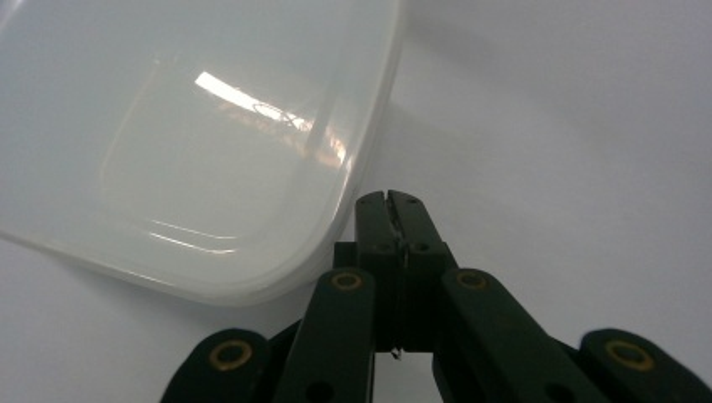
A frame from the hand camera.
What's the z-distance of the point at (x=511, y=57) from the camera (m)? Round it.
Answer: 0.16m
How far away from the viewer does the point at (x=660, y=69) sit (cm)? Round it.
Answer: 16cm
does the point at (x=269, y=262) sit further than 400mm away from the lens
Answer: no
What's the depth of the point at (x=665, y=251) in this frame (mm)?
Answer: 146mm
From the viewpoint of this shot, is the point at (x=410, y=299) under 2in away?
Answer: no
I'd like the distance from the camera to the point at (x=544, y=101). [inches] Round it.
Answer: 6in
